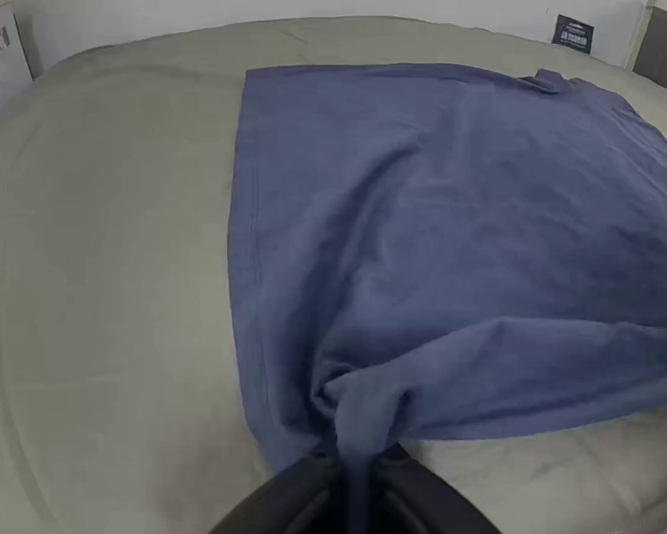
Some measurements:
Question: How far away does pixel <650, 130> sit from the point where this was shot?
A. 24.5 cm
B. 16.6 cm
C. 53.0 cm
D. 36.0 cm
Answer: D. 36.0 cm

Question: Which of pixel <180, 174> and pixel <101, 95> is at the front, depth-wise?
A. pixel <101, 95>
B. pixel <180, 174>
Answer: B. pixel <180, 174>

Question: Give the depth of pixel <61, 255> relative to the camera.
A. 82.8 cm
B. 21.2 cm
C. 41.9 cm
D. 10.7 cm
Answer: B. 21.2 cm

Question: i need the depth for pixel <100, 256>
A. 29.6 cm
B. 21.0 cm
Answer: B. 21.0 cm

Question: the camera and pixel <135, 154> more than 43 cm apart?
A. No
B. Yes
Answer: A. No

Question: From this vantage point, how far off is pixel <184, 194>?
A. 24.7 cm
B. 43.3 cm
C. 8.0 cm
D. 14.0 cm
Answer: A. 24.7 cm

